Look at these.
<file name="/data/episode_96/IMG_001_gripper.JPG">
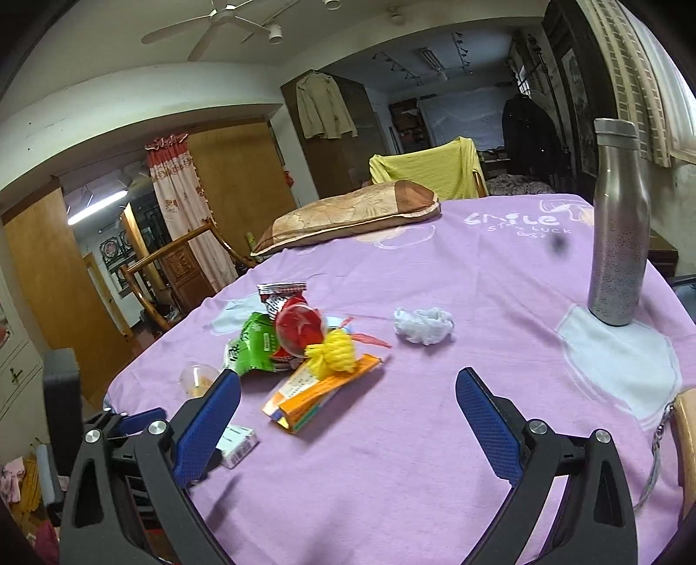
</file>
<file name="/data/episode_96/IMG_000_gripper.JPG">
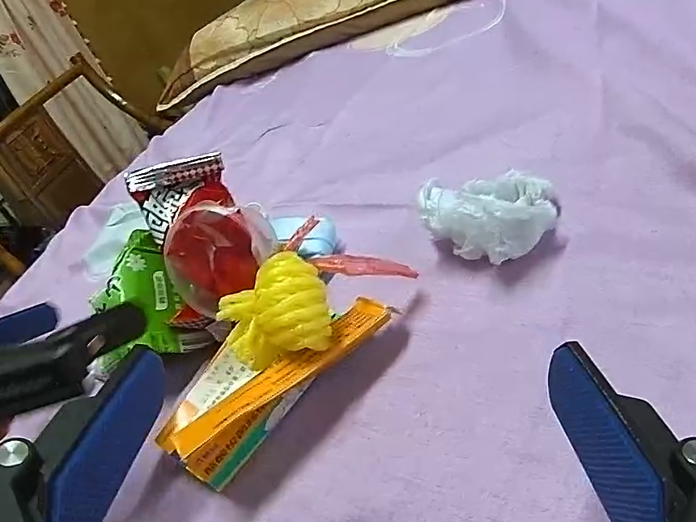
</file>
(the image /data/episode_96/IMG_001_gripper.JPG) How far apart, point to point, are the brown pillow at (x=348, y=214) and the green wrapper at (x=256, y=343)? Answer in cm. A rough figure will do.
55 cm
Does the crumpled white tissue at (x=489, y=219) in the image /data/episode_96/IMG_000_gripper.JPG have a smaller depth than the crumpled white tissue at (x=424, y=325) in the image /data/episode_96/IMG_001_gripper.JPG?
yes
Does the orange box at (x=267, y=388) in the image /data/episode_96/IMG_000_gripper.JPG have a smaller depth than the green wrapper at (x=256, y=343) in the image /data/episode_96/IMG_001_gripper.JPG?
yes
